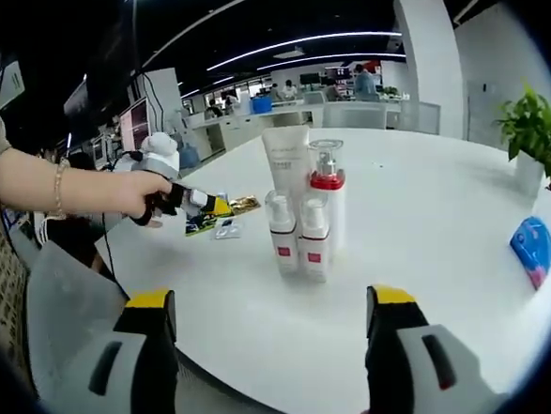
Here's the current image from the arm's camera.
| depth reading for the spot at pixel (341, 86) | 3.88 meters. |
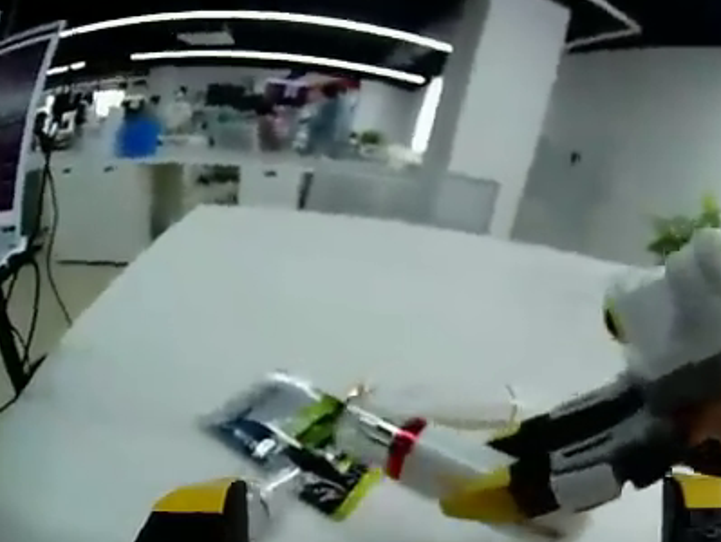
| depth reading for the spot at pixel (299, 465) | 0.28 meters. |
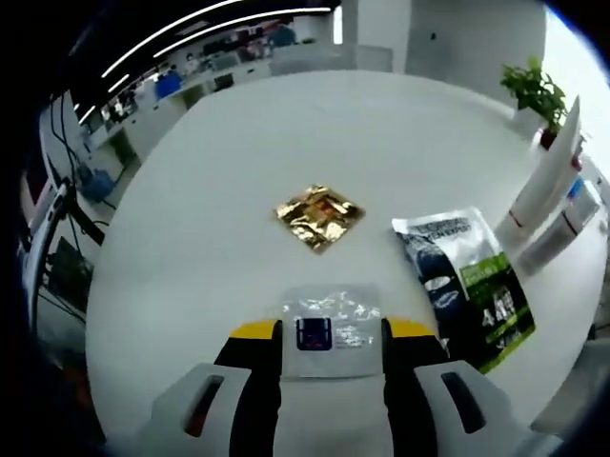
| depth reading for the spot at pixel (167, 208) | 0.21 meters. |
